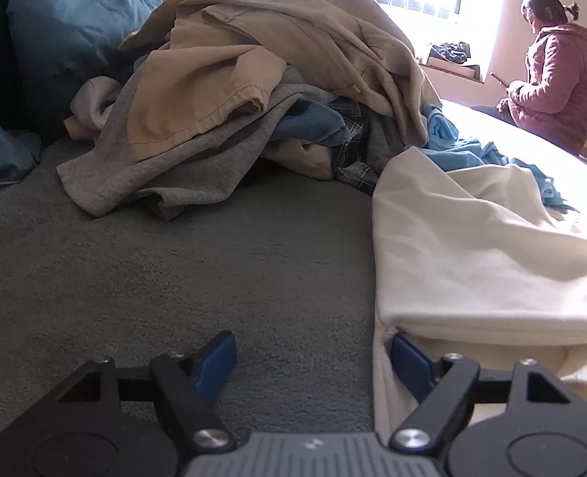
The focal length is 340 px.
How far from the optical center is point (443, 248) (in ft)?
0.684

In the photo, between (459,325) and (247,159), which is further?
(247,159)

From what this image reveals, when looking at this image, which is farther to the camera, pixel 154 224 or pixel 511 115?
pixel 511 115

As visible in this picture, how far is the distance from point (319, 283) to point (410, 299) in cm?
5.6

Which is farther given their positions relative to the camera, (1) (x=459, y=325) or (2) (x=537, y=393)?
(1) (x=459, y=325)

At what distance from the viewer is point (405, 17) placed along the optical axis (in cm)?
222.0

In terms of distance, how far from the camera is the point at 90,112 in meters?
0.352

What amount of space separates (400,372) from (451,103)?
1204 mm

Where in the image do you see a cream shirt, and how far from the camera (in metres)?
(492, 258), 0.203 metres

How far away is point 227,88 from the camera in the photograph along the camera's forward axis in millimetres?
265

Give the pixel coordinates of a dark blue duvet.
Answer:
(13,61)

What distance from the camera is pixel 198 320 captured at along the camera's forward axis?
0.534ft

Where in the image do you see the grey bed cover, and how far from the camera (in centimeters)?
[172,267], 19.6 centimeters

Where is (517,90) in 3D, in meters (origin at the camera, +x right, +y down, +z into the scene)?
(0.892, -0.622, 1.069)

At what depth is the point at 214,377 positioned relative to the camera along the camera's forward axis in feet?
0.351

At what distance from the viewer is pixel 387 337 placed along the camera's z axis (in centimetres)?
14.8

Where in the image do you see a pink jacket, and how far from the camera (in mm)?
(557,75), 848 mm

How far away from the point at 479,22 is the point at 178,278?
2.609 metres

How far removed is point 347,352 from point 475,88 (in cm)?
219.4

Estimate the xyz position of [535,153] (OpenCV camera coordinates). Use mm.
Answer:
(573, -214, 649)

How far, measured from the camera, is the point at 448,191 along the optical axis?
244 mm
